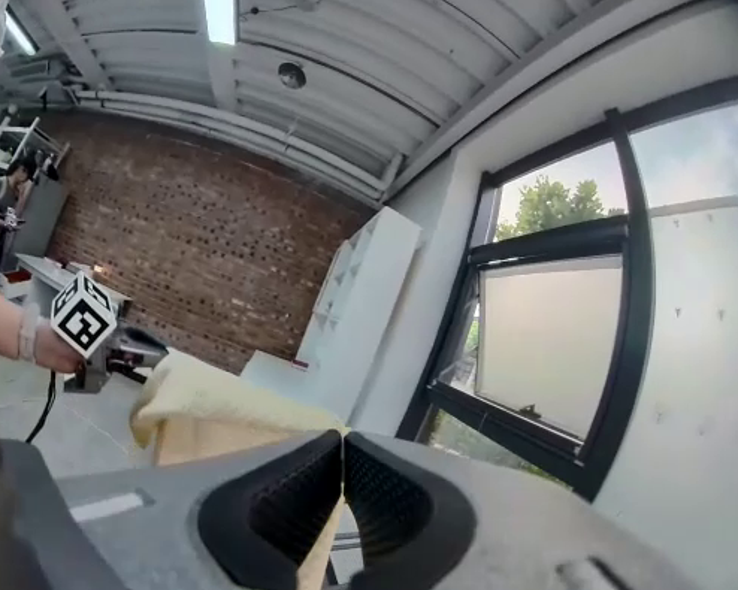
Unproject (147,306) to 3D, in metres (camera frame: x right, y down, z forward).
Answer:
(-1.942, 0.050, 1.460)

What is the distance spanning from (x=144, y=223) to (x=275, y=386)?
1.941 meters

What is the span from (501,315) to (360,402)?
2.923 ft

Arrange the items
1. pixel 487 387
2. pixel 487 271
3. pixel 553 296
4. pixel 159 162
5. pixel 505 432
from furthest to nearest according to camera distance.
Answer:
pixel 159 162 → pixel 487 271 → pixel 487 387 → pixel 553 296 → pixel 505 432

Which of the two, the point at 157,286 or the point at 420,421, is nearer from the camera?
the point at 420,421

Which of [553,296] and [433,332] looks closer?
[553,296]

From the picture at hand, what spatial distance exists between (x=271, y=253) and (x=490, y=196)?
1.802m

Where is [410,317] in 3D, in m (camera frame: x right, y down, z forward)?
(0.223, 0.119, 1.219)

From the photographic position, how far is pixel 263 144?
5.545ft

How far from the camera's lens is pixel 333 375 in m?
1.061

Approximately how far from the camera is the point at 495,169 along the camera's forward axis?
139.8 cm

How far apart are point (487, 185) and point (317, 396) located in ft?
5.510

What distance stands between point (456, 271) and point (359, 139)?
1.528m

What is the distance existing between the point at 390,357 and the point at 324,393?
39.2cm

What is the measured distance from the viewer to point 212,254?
68.31 inches

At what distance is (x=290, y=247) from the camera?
6.606 feet

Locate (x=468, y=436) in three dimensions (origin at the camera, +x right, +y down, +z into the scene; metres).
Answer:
(0.503, 0.675, 0.945)

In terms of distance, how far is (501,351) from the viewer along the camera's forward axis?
3.544 ft

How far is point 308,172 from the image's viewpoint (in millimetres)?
2042

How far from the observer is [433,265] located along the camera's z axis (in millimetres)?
1278

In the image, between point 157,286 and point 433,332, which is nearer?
point 433,332

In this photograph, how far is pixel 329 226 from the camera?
85.00 inches

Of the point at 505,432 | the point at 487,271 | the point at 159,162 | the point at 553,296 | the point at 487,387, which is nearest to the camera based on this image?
the point at 505,432
